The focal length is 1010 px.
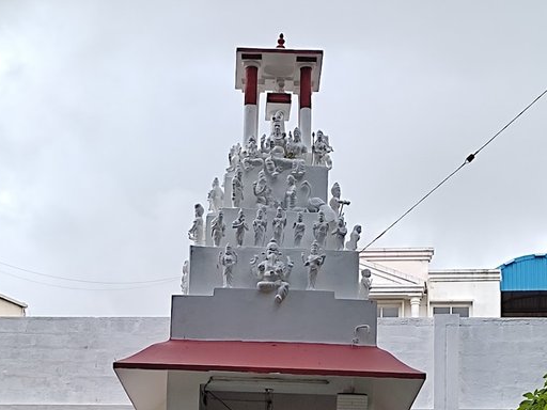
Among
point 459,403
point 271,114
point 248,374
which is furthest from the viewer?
point 459,403

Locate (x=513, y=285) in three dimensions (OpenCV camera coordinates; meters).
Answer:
(5.72, 1.92, 24.01)

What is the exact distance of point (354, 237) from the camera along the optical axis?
10.7 m

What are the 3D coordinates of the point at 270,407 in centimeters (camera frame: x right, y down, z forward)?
(-3, 220, 1092)

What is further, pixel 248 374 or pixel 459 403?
pixel 459 403

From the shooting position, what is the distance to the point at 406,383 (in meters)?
9.70

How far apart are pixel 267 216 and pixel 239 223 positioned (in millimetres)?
394

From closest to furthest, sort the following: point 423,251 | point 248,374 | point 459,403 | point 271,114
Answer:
point 248,374, point 271,114, point 459,403, point 423,251

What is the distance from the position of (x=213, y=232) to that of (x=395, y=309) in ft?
40.5

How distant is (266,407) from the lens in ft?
35.9

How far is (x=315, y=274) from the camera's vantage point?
1034 centimetres

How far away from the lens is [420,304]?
22327mm

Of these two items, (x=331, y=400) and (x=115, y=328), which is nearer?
(x=331, y=400)

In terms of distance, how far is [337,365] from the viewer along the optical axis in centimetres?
921

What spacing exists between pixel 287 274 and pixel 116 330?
18.2ft

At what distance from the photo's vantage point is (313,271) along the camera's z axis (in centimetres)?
1030

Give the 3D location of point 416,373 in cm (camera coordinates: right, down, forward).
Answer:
(129, 153, 912)

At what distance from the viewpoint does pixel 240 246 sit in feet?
34.5

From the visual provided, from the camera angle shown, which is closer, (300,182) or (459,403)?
(300,182)

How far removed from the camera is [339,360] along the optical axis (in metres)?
9.42

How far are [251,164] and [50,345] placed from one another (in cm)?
572

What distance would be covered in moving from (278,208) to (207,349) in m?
1.89

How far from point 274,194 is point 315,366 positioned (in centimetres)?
249
